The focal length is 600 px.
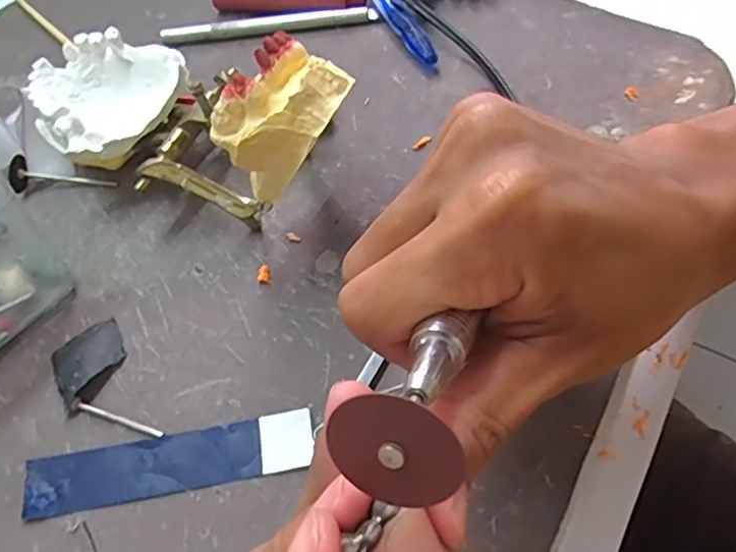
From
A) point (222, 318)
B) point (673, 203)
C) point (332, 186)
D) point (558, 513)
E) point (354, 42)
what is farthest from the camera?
point (354, 42)

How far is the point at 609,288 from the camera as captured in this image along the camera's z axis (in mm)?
143

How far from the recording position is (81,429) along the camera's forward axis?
22.8 cm

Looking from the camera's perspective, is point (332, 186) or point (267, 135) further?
point (332, 186)

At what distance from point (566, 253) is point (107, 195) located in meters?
0.229

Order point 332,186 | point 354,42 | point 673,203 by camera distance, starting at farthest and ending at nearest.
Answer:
point 354,42 > point 332,186 > point 673,203

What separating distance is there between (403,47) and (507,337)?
0.219 metres

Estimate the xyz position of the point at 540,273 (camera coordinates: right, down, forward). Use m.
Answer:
(0.039, -0.001, 0.134)

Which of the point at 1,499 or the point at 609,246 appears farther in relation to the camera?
the point at 1,499

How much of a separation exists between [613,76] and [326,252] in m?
0.174

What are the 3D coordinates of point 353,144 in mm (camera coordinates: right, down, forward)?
(-7, -64, 291)

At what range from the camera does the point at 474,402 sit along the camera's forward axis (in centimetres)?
13.8

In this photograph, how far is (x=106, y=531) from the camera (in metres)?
0.208

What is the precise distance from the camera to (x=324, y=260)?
0.852 ft

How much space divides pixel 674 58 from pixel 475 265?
0.797 ft

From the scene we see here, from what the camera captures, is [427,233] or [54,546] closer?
[427,233]

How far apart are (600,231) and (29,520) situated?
0.210 meters

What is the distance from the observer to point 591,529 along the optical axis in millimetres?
200

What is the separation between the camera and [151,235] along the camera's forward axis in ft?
0.893

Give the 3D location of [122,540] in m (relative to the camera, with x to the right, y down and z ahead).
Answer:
(-0.084, 0.090, 0.207)

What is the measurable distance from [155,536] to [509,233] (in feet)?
0.533

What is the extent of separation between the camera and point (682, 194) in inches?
6.56

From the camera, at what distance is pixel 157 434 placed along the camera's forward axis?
22.4 centimetres
